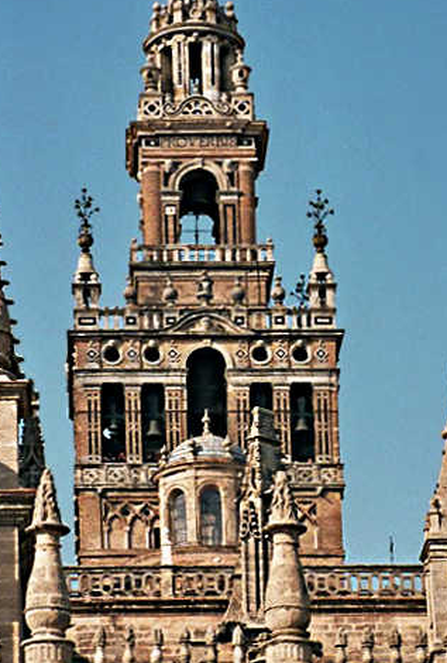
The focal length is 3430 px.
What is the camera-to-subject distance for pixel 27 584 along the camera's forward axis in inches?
1931

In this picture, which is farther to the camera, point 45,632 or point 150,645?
point 150,645

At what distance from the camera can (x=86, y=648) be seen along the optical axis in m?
79.3

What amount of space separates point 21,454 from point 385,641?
25207 millimetres

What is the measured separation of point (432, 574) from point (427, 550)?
0.81 metres

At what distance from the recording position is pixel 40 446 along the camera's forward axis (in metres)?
56.6

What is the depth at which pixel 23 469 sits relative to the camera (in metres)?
54.3

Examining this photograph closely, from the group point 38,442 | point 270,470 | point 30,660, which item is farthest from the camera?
point 270,470

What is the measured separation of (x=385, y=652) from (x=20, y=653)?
2926 cm

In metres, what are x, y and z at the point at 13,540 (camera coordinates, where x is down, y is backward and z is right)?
(3.05, -49.95, -3.06)

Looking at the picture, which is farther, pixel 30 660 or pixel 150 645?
pixel 150 645

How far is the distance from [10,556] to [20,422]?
10.1 feet

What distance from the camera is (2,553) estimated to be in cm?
4986

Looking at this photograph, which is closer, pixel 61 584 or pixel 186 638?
pixel 61 584

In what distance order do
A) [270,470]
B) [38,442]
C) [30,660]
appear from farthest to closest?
[270,470] → [38,442] → [30,660]

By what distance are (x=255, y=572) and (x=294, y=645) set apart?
24.9 meters

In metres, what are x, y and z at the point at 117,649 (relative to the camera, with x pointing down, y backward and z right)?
(7.22, -77.83, -2.40)

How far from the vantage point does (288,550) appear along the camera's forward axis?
1810 inches

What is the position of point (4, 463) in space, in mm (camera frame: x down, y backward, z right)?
(1951, -50736, -3234)

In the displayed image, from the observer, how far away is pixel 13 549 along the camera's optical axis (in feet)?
164

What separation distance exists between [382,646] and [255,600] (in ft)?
27.6

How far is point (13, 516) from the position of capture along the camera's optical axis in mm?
50048

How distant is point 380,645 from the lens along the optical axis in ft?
254
